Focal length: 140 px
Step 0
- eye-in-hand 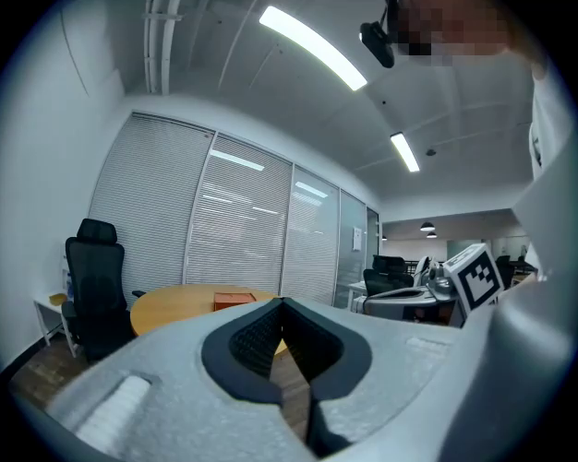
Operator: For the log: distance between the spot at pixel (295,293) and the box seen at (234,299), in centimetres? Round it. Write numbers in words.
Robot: One hundred twenty-five centimetres
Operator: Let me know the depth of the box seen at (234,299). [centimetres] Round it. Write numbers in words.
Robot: Seventy-five centimetres
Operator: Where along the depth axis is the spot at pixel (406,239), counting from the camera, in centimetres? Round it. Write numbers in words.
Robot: Five hundred twenty-nine centimetres
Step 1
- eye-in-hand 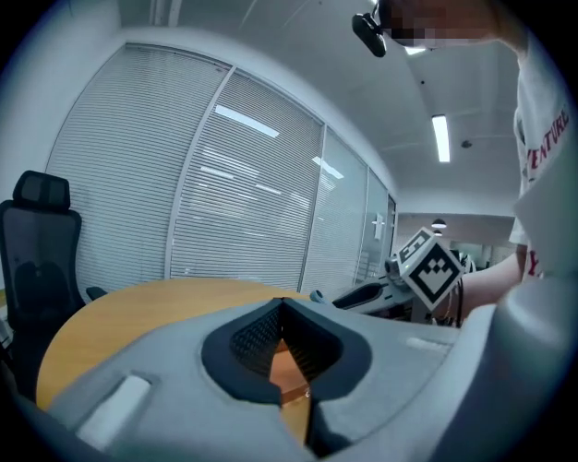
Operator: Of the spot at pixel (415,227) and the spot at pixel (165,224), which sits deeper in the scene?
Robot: The spot at pixel (415,227)
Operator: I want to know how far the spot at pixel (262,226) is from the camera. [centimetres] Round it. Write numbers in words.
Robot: One hundred four centimetres
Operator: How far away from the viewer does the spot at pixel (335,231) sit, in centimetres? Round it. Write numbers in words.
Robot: One hundred fifty-eight centimetres
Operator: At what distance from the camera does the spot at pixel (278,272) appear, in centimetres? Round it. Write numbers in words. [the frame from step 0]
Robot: One hundred seventy centimetres
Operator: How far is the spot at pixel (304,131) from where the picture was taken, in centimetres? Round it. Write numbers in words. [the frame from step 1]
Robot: One hundred twenty-one centimetres
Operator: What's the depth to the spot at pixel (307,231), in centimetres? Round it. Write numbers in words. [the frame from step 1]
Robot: One hundred thirty-one centimetres
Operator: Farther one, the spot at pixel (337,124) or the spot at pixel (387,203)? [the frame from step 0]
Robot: The spot at pixel (387,203)
